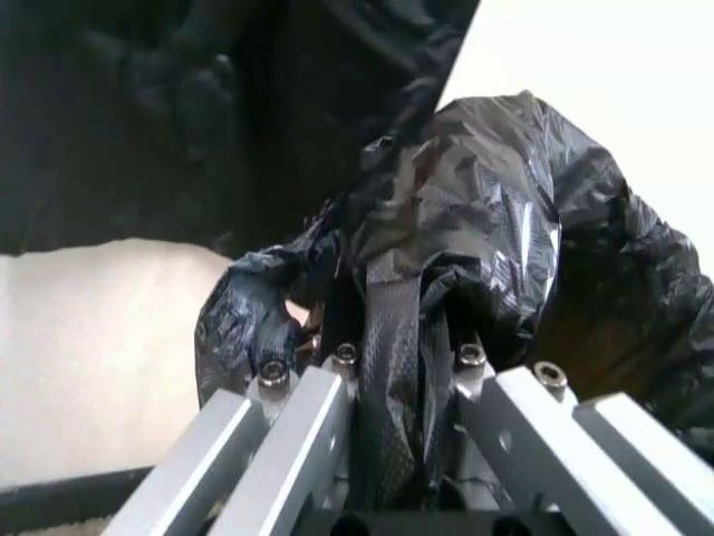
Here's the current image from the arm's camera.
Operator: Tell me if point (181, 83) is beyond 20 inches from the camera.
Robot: No
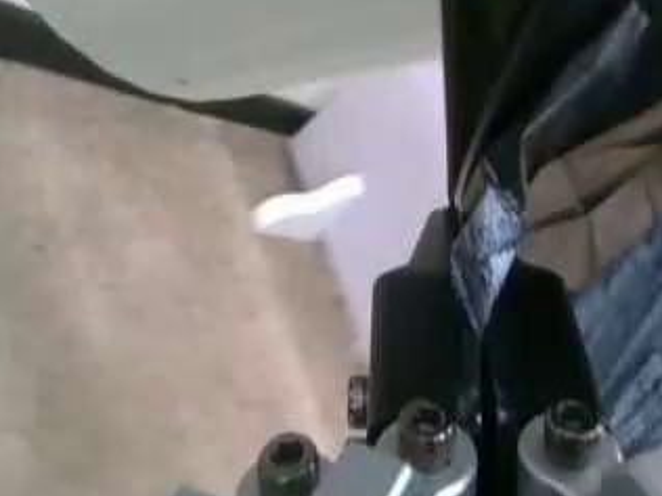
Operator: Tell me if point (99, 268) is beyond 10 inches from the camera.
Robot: Yes
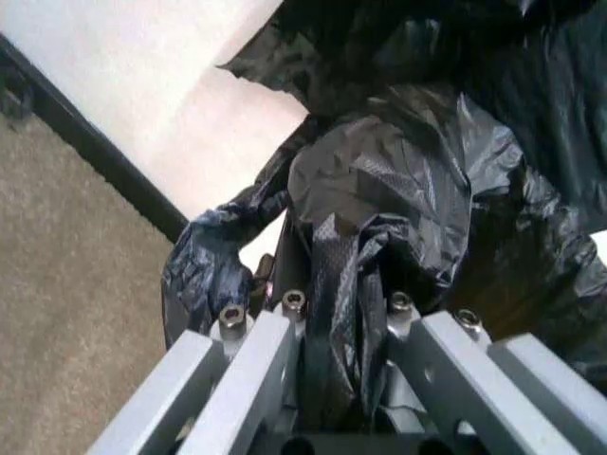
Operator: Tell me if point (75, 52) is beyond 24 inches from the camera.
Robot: No
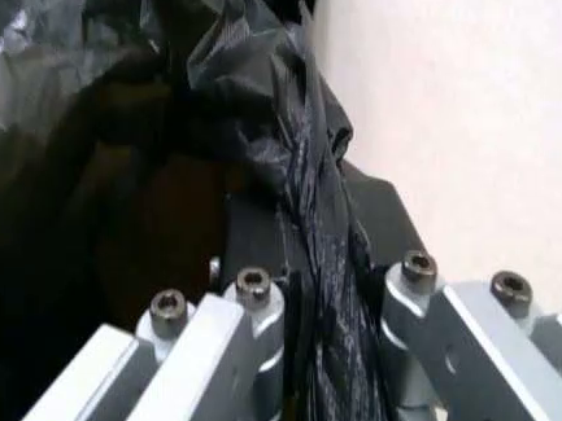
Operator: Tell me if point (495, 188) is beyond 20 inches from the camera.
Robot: No
